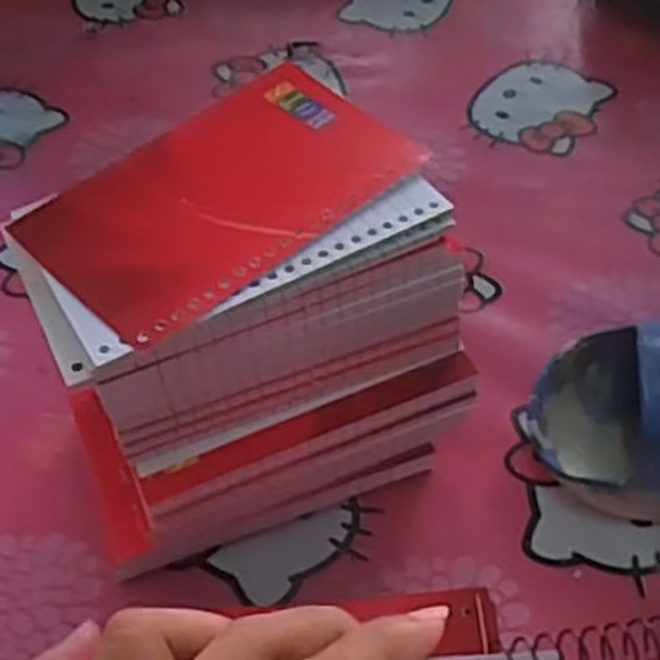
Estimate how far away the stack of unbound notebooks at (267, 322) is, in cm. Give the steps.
Endpoints: (55, 365), (455, 221)
True size ≈ 16.5 cm
Size in pixels = √((455 - 55)² + (365 - 221)²) = 425 px
Focal length ≈ 930 px
Distance = focal length × true size / size in pixels = 930 × 16.5 / 425 = 36.1 cm
